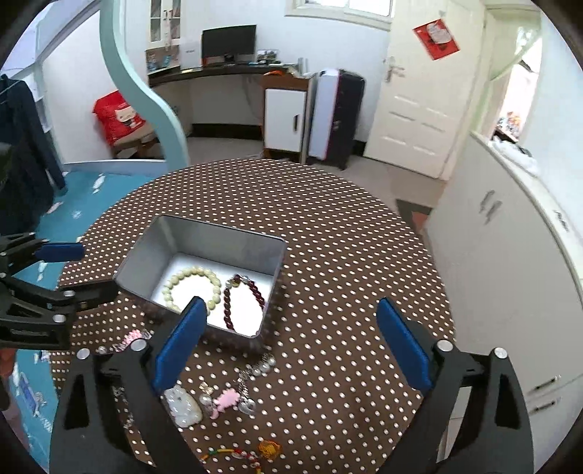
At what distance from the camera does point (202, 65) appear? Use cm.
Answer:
Around 151.8 cm.
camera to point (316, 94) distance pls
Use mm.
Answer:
Its depth is about 1354 mm.
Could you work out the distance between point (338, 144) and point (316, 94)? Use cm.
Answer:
They're about 42.7 cm apart.
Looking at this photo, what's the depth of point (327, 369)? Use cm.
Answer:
18.1 cm.
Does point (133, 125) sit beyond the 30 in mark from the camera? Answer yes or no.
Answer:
yes
